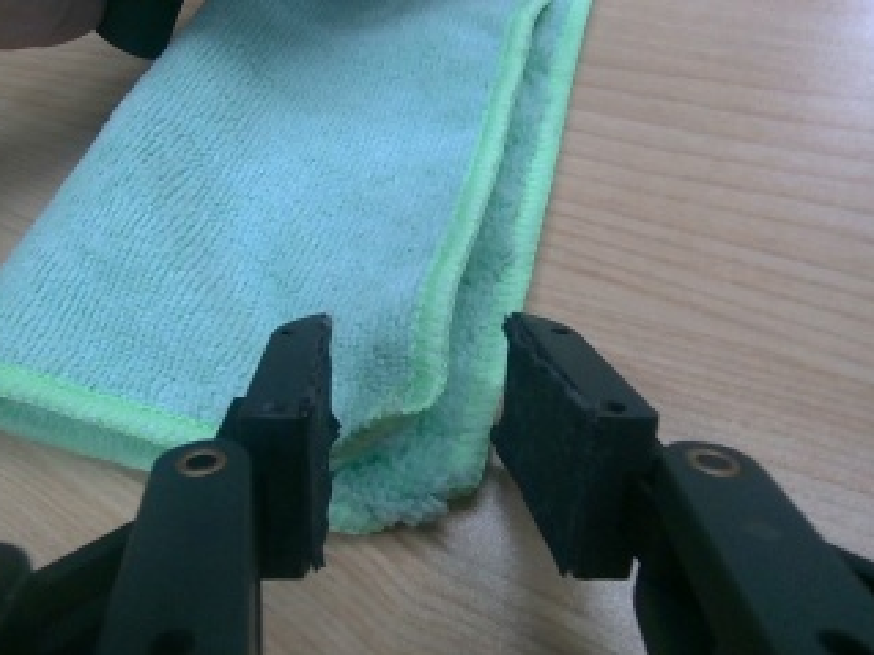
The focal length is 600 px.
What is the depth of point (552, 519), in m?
0.080
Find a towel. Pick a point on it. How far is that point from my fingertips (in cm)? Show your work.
Where the fingertips would meet: pixel (415, 374), depth: about 11.2 cm
Towel: pixel (310, 176), depth: about 16.1 cm
Forward = object depth - fingertip depth = 16.1 - 11.2 = 4.9 cm
Right of the fingertips: about -2.4 cm
Down from the fingertips: about -5.0 cm
Distance = sqrt(forward^2 + right^2 + down^2) = sqrt(4.9^2 + (-2.4)^2 + (-5.0)^2) = 7.4 cm
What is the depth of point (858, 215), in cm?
13.0
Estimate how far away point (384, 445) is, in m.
0.101
